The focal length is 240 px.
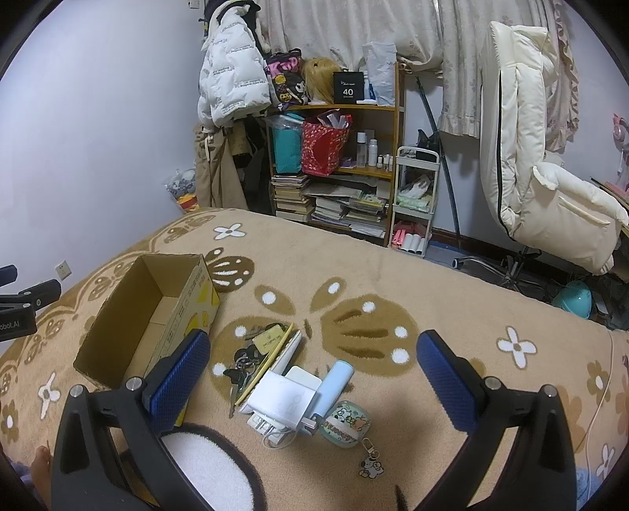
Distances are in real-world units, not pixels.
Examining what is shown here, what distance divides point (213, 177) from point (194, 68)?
80.6 cm

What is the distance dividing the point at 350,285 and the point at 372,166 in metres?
0.897

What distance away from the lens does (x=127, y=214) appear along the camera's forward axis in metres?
1.094

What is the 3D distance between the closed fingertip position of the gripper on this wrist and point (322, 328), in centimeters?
25.3

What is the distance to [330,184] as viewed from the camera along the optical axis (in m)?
1.258

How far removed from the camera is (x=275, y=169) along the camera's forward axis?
121.6 cm

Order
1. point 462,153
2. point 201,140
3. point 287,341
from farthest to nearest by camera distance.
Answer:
1. point 201,140
2. point 462,153
3. point 287,341

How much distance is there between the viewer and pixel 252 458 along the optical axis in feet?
0.695

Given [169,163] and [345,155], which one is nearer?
[345,155]

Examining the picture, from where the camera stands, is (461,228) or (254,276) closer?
(254,276)

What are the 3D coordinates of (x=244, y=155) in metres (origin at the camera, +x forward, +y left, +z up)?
(1.285, 0.402, 0.622)

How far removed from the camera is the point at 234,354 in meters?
0.336

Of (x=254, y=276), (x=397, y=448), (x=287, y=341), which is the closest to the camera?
(x=397, y=448)

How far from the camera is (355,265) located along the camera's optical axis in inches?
19.48

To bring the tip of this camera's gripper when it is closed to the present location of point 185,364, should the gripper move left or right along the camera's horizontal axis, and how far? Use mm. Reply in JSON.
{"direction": "left", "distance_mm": 50}

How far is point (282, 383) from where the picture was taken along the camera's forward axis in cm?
24.0

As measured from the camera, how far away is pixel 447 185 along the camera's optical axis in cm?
113.0

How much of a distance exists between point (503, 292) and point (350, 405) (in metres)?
0.419

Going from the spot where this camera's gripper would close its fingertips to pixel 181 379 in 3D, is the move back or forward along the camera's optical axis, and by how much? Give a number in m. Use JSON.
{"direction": "back", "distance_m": 0.055}

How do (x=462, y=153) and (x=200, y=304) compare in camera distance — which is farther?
(x=462, y=153)

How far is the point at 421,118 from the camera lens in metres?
1.006

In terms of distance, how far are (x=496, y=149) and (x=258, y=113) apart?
103.3 centimetres

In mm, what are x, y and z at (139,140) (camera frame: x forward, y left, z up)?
(1001, 999, 693)

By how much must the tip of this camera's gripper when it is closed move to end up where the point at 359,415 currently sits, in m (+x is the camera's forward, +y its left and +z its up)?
(0.107, -0.052, -0.142)

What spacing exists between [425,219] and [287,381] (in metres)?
1.176

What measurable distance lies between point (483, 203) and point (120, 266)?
5.273 feet

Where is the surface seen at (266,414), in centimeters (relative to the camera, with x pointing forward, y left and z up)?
(21.6, 4.9, -16.2)
